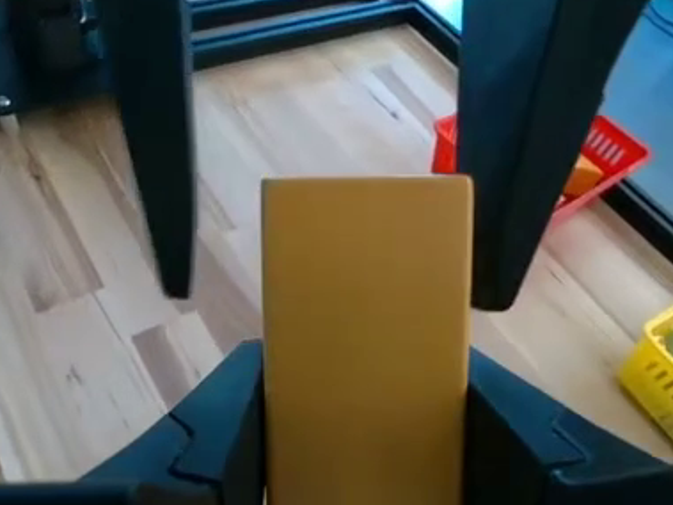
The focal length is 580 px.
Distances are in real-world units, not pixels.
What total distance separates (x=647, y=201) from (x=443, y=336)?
1.631 feet

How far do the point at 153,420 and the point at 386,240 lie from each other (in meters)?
0.279

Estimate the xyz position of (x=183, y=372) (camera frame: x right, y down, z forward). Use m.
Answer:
(-0.092, 0.072, 0.340)

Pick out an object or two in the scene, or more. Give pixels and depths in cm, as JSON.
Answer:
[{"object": "smooth orange foam bar", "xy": [366, 372], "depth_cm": 8.2}]

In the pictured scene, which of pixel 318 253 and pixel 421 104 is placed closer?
pixel 318 253

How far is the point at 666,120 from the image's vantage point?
7.597ft

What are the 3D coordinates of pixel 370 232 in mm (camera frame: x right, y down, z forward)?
(4, -3, 80)

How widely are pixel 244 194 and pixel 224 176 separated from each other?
0.024 m

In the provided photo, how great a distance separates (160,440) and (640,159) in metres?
0.499

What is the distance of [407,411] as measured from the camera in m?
0.082

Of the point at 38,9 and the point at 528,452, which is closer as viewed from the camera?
the point at 528,452

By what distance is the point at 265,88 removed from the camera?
0.529 m

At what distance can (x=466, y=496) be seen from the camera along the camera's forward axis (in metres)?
0.085

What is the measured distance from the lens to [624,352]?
1.400ft

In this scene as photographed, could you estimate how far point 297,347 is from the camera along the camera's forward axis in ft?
0.266

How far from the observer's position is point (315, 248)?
3.15 inches

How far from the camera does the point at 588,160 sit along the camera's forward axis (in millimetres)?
503

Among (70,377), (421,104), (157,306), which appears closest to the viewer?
(70,377)
